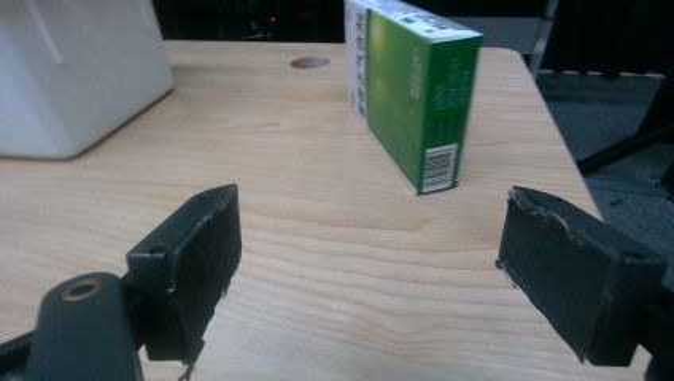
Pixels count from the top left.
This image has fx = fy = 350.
Camera-to-pixel column 464, row 253 range?
Answer:
6.9 in
Less than 3.6 in between the lens and pixel column 511, row 305? (yes/no)
Answer:
No
How much distance separates the camera from pixel column 387, row 211?
Answer:
8.0 in
how far between pixel column 464, row 253 and pixel column 387, row 211
Answer:
1.9 in
Depth to pixel column 293, row 348, please.
Answer:
5.5 in
